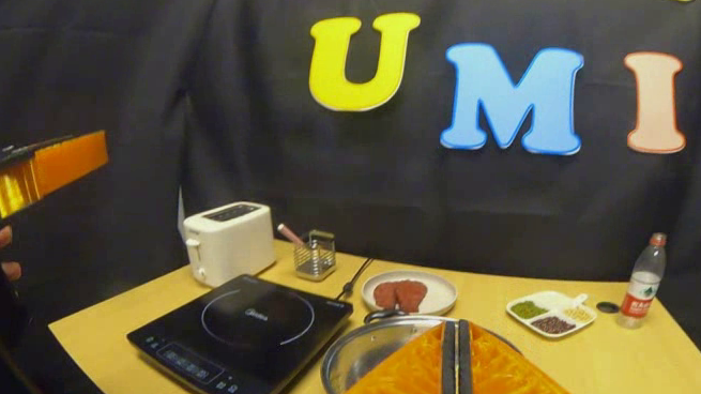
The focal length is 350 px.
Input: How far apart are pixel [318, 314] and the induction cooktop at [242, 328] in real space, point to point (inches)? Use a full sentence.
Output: The induction cooktop at [242, 328] lies at a distance from pixel [318, 314] of about 5.6 in.
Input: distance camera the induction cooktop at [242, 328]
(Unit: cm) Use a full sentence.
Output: Seen from the camera, the induction cooktop at [242, 328] lies at a depth of 52.6 cm.
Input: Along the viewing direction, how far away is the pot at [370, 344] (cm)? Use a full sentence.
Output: The pot at [370, 344] appears at a camera distance of 47.2 cm.
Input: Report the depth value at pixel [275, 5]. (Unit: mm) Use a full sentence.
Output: The range from the camera to pixel [275, 5] is 1009 mm.
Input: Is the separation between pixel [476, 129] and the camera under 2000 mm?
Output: yes
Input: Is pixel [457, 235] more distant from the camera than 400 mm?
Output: yes
